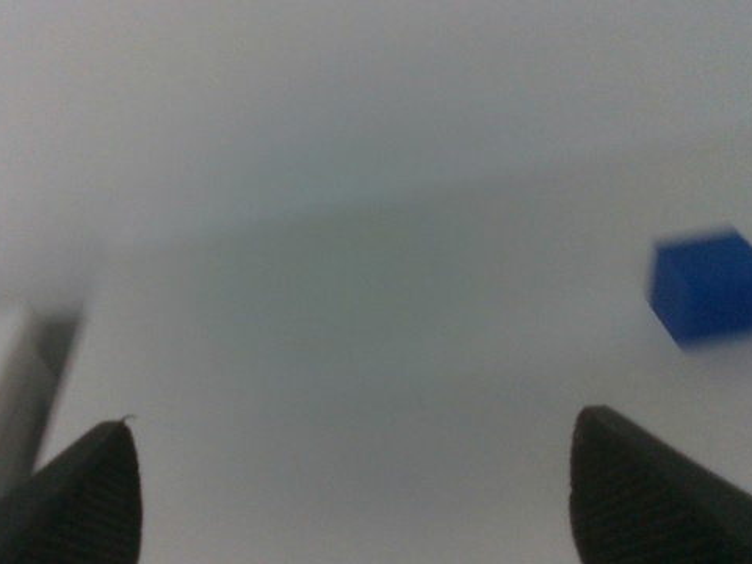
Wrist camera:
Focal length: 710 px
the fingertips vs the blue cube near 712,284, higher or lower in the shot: lower
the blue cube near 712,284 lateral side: right
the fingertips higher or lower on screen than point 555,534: higher
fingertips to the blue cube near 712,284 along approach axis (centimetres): 25.4
